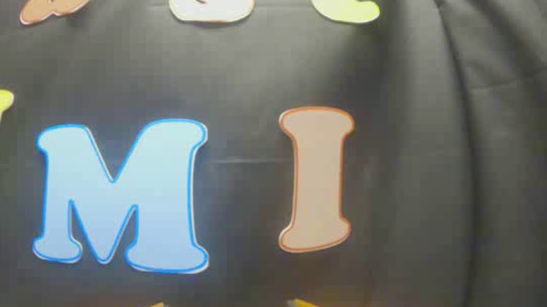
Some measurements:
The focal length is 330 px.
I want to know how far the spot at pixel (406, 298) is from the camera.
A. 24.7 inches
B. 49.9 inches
A. 24.7 inches
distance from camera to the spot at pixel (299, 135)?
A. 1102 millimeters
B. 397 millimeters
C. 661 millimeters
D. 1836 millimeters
C. 661 millimeters
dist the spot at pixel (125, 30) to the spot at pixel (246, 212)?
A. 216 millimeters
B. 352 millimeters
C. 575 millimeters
C. 575 millimeters
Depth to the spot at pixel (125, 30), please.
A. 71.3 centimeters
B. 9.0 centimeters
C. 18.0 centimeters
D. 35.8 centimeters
A. 71.3 centimeters
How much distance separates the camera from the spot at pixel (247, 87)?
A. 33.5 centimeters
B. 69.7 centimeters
B. 69.7 centimeters
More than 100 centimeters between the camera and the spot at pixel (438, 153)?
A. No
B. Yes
A. No
